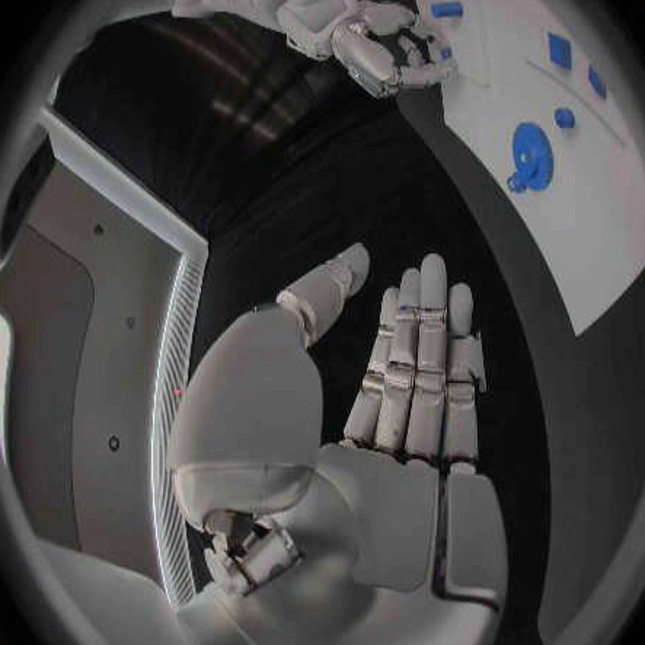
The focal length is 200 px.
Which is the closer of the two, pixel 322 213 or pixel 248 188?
pixel 322 213

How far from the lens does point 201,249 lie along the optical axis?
1517 millimetres

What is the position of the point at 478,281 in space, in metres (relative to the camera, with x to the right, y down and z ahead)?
(0.486, -0.108, 0.496)

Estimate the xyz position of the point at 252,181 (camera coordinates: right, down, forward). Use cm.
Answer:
(-50.7, -81.0, 124.0)

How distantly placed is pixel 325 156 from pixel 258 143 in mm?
443

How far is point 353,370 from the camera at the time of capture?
25.31 inches

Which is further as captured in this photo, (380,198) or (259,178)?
(259,178)

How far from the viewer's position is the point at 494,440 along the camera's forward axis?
0.373 meters

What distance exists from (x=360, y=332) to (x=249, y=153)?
1181 millimetres

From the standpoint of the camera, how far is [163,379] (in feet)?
3.541

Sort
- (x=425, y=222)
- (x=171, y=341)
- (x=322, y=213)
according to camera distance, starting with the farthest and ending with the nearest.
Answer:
1. (x=171, y=341)
2. (x=322, y=213)
3. (x=425, y=222)

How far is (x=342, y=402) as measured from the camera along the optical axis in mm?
633

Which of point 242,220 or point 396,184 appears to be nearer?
point 396,184

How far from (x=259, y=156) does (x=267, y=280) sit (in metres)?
0.725

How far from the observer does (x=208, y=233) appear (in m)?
1.577

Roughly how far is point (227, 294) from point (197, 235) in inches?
30.48

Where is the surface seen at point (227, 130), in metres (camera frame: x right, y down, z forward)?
(-0.597, -0.954, 0.934)

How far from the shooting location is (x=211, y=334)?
1171mm

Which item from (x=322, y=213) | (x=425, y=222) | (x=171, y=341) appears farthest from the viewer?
(x=171, y=341)

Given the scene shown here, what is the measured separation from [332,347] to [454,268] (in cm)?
47.4

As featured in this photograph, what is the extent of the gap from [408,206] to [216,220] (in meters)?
1.511

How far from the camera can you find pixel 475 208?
28.6cm

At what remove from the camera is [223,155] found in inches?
41.71
